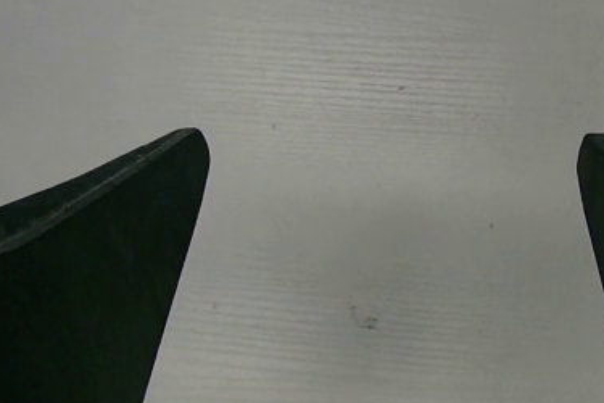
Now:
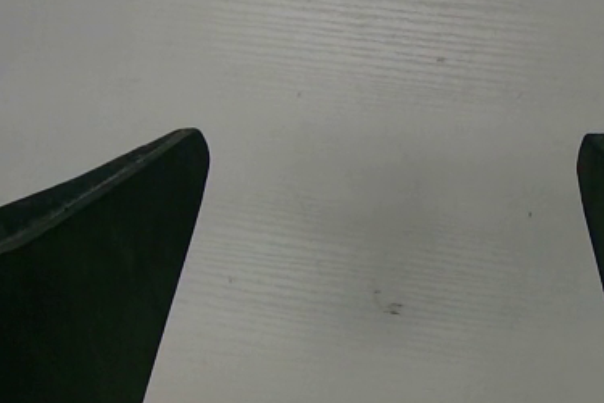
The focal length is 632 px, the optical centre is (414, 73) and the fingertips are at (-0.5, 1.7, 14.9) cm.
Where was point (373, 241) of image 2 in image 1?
[349, 260]
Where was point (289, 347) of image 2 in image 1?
[272, 369]
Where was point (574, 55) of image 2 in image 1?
[522, 78]
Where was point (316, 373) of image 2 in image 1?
[299, 391]
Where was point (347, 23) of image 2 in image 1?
[314, 59]
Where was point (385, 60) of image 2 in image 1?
[351, 91]
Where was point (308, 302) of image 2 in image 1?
[289, 323]
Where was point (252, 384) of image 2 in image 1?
out of view
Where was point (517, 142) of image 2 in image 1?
[477, 161]
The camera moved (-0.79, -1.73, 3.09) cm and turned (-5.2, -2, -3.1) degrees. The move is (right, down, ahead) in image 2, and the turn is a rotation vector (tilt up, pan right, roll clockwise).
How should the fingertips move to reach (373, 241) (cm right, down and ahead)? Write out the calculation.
Match in image 1: (349, 260)
Lens distortion: small
Corrected for the turn = (349, 260) rotated by (5.2, 2, 3.1) degrees = (364, 196)
Disparity in y = 196 - 241 = -45 px
Pixels from centre = 196 - 73 = 123 px
Depth = (focal length · move down - pixels from centre · move ahead) / disparity = (632 · (-1.73) - 123 · 3.09) / (-45) = (-1093.36 - 380.07) / (-45) = -1473.43 / (-45) = 32.7 cm
Right of the camera = (x - centre x) · depth / focal length = (373 - 414) · 32.7 / 632 = -2.1 cm
Down from the camera = (y - centre y) · depth / focal length = (241 - 73) · 32.7 / 632 = 8.7 cm
From the fingertips = (right, down, depth) - fingertips = (-2.1, 8.7, 32.7) - (-0.5, 1.7, 14.9) = (-1.6, 7.0, 17.8) cm
Between the fingers? no
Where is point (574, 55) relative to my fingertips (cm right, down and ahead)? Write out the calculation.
Match in image 1: (522, 78)
Lens distortion: small
Corrected for the turn = (522, 78) rotated by (5.2, 2, 3.1) degrees = (546, 27)
Disparity in x = 546 - 574 = -28 px
Pixels from centre = 546 - 414 = 132 px
Depth = (focal length · move right - pixels from centre · move ahead) / disparity = (632 · (-0.79) - 132 · 3.09) / (-28) = (-499.28 - 407.88) / (-28) = -907.16 / (-28) = 32.4 cm
Right of the camera = (x - centre x) · depth / focal length = (574 - 414) · 32.4 / 632 = 8.2 cm
Down from the camera = (y - centre y) · depth / focal length = (55 - 73) · 32.4 / 632 = -0.9 cm
From the fingertips = (right, down, depth) - fingertips = (8.2, -0.9, 32.4) - (-0.5, 1.7, 14.9) = (8.7, -2.6, 17.5) cm
Between the fingers? no
